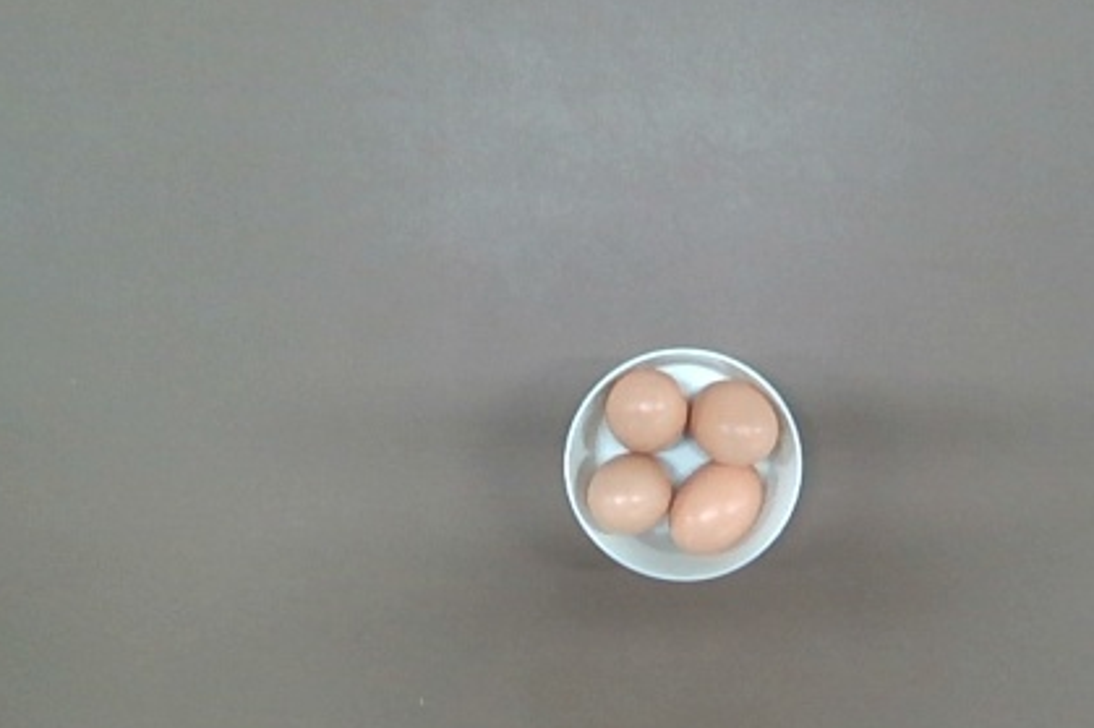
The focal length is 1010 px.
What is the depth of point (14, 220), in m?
0.539
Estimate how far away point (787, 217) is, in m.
0.535
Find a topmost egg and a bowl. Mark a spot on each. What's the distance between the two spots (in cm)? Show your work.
Topmost egg: pixel (646, 408), depth ≈ 49.9 cm
Bowl: pixel (651, 557), depth ≈ 52.8 cm
Offset in the image plane ≈ 7.8 cm
Depth offset = 52.8 - 49.9 = 2.9 cm
Straight-line distance = √(offset in the image plane² + depth offset²) = √(7.8² + 2.9²) = 8.3 cm
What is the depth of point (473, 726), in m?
0.585
